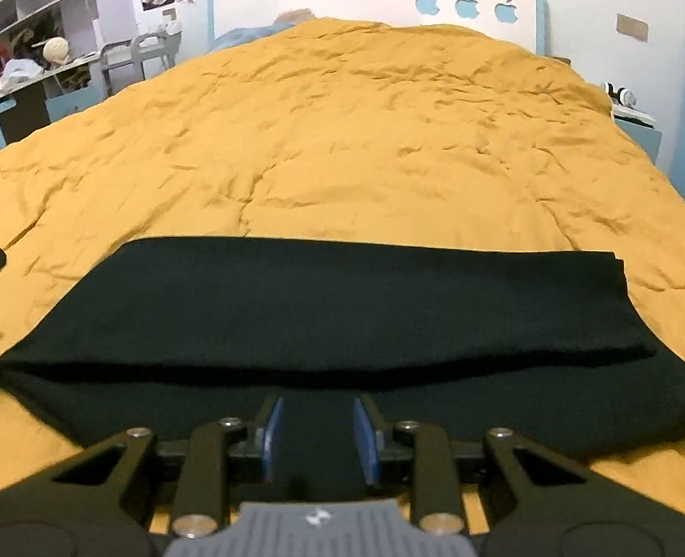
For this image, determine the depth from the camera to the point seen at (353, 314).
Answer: 10.5 inches
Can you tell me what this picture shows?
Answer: A two-fingered gripper is held over a folded black cloth lying on a bed with a rumpled yellow cover.
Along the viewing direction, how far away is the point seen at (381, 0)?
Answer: 58.0 inches
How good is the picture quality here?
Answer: Fairly bright, but soft and slightly grainy.
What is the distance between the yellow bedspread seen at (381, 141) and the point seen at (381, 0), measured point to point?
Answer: 51.2 inches
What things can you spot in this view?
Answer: A yellow bedspread, a folded black cloth, a gripper, a headboard, a grey chair, and some cluttered furniture in the background.
